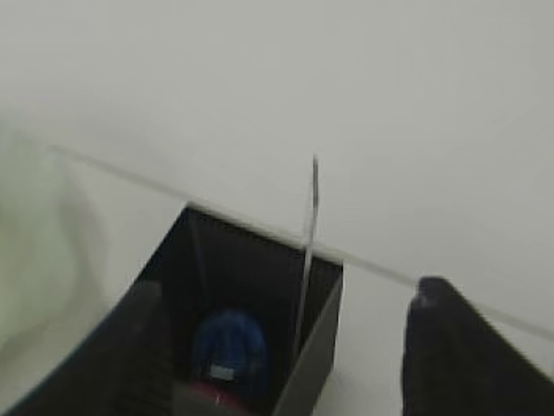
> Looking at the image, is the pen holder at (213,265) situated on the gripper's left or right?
Left.
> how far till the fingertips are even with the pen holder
About 19.7 centimetres.
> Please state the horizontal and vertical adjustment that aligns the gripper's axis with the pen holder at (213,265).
Left: 2.9 centimetres, down: 12.4 centimetres.
